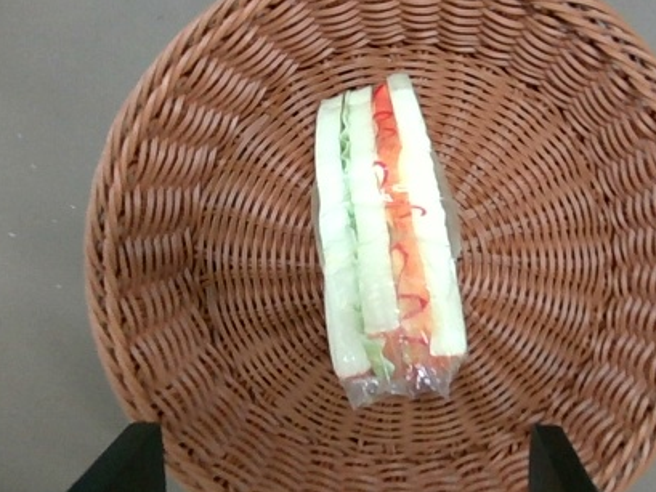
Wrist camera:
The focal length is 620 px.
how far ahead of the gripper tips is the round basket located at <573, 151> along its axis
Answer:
I'd say 169 millimeters.
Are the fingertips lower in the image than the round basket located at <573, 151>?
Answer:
Yes.
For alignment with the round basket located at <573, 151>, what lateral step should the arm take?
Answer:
From here, 103 millimeters right.
